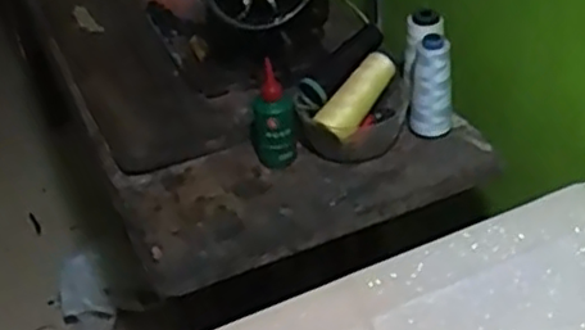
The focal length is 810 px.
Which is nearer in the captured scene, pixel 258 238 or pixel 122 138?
pixel 258 238

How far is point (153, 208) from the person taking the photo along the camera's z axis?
0.822 meters

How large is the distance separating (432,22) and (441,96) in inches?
3.10

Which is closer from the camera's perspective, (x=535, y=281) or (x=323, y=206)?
(x=535, y=281)

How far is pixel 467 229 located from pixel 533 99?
0.609 ft

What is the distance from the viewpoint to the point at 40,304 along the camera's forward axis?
1664 mm

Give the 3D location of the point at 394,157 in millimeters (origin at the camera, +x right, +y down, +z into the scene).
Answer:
(108, -8, 850)

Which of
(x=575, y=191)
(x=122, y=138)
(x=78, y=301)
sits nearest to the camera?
(x=575, y=191)

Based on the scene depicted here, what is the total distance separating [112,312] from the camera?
157.2 centimetres

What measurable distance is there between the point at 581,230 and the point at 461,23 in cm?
29.7

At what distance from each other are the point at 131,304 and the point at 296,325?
3.131 feet

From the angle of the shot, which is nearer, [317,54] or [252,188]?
[252,188]

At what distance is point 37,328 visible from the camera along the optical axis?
1.631m

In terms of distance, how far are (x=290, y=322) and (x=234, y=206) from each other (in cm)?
18.0

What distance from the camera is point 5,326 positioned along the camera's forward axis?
1.656m

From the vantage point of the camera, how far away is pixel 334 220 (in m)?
0.804

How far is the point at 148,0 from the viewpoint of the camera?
3.677 feet

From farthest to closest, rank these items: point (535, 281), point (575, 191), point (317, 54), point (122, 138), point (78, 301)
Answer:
point (78, 301), point (317, 54), point (122, 138), point (575, 191), point (535, 281)

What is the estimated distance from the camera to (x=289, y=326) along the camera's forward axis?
0.671m

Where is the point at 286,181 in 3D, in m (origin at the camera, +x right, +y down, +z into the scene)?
(-0.006, 0.018, 0.844)

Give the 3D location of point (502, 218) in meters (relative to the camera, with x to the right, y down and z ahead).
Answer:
(0.197, 0.051, 0.745)

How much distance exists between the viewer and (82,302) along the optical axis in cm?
153.8

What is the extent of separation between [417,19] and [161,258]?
0.357 m
